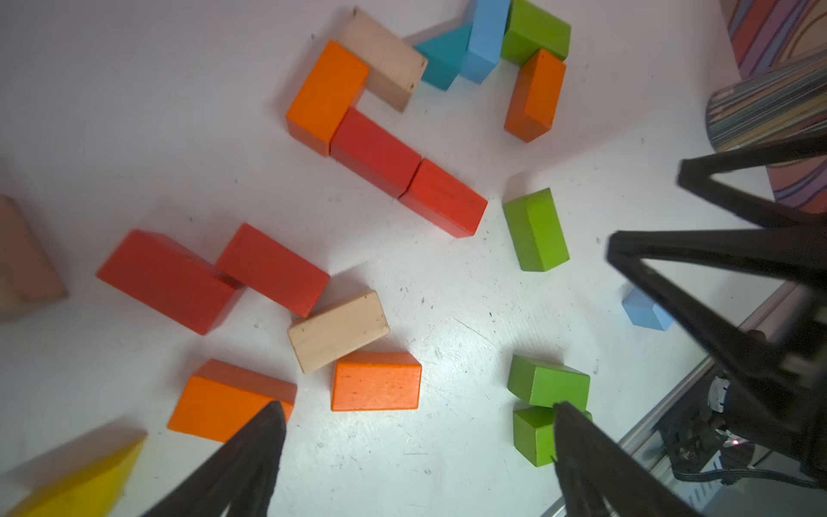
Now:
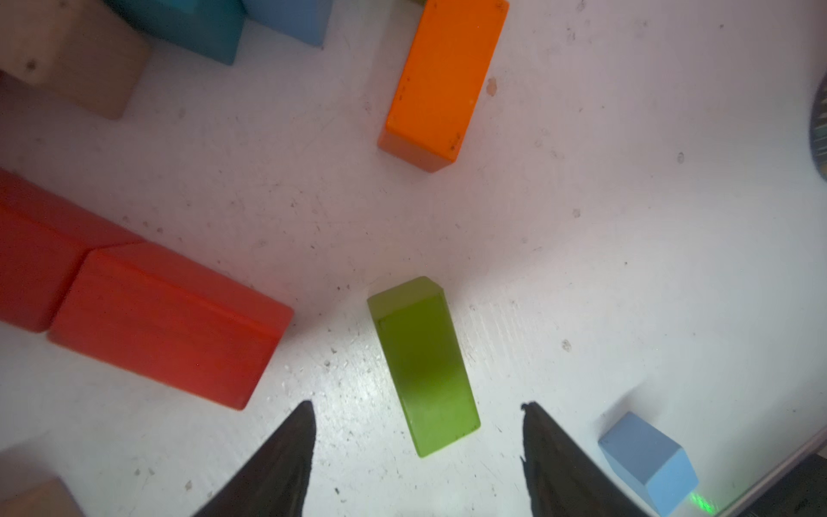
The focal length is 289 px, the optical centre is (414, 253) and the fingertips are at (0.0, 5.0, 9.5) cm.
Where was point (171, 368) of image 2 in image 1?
[448, 212]
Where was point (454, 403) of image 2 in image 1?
[557, 243]
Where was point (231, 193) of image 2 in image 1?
[445, 148]
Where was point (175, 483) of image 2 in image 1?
[417, 298]
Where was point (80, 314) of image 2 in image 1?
[421, 184]
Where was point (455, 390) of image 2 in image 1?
[557, 237]
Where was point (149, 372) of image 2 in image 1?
[443, 211]
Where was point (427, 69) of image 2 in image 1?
[538, 91]
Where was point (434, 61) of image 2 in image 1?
[540, 87]
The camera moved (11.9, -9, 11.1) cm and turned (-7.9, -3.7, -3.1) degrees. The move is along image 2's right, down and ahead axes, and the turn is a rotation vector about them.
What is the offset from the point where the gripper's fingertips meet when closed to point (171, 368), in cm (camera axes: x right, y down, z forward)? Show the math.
Match in image 1: (448, 212)
Lens distortion: small
Corrected for the turn = (448, 212) rotated by (7.9, 3.7, 3.1) degrees = (472, 172)
Parallax in x = 472 - 171 = 301 px
Pixels from centre = 472 - 414 = 58 px
Depth = (focal length × move right - pixels from centre × move ahead) / parallax = (289 × 11.9 - 58 × 11.1) / 301 = (3439.1 - 643.8) / 301 = 2795.3 / 301 = 9.3 cm
Right of the camera ≈ -7.9 cm
Down from the camera ≈ 3.5 cm
Offset = (right, down, depth) - fingertips = (-7.9, 3.5, 9.3) - (0.0, 5.0, 9.5) = (-7.9, -1.5, -0.2) cm
Is that point where the fingertips would close? no
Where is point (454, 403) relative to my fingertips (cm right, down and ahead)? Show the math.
Match in image 1: (557, 243)
Lens distortion: small
Corrected for the turn = (557, 243) rotated by (7.9, 3.7, 3.1) degrees = (585, 210)
Parallax in y = 210 - 403 = -193 px
Pixels from centre = 210 - 253 = -43 px
Depth = (focal length × move down - pixels from centre × move ahead) / parallax = (289 × (-9) - (-43) × 11.1) / (-193) = (-2601 - (-477.3)) / (-193) = -2123.7 / (-193) = 11.0 cm
Right of the camera ≈ 1.5 cm
Down from the camera ≈ 5.3 cm
Offset = (right, down, depth) - fingertips = (1.5, 5.3, 11.0) - (0.0, 5.0, 9.5) = (1.5, 0.3, 1.5) cm
Is that point where the fingertips would close? maybe
